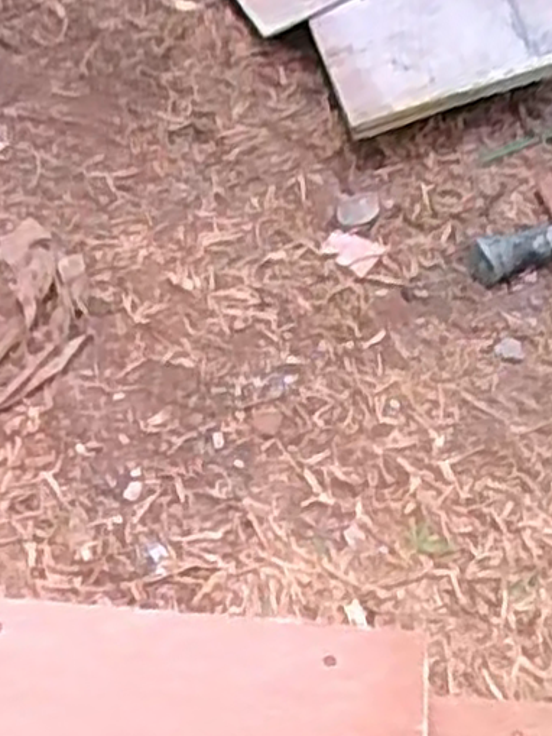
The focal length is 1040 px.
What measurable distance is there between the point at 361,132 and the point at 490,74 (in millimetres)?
130

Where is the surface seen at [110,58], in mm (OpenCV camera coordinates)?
(-173, -322, 1136)

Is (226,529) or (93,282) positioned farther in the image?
(93,282)

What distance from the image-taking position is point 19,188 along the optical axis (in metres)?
0.990

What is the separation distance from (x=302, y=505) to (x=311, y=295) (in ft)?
0.699

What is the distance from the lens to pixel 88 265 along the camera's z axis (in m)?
0.919

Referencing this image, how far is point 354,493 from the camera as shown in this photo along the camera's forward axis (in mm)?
776

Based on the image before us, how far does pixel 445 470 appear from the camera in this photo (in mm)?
790

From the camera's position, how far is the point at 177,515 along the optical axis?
764 mm

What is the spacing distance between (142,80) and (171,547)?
21.72 inches

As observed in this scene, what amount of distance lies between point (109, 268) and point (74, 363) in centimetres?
10.7

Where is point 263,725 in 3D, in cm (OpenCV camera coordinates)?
(-0.6, 18.0, 50.9)

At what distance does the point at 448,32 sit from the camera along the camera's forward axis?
40.16 inches

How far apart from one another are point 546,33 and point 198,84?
34.8 cm

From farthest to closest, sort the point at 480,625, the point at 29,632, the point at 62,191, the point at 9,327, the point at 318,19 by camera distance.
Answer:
the point at 318,19
the point at 62,191
the point at 9,327
the point at 480,625
the point at 29,632

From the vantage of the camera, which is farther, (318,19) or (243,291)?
(318,19)

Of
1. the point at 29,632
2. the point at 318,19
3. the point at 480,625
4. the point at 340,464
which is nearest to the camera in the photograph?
the point at 29,632

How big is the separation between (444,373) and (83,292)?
1.030 feet

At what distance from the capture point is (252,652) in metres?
0.534

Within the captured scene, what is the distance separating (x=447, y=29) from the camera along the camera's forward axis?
102.2cm

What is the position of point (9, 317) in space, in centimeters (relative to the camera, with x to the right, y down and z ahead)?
(-22.2, -4.1, 88.4)

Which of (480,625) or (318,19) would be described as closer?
(480,625)

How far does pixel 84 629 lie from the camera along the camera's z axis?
54.6 centimetres
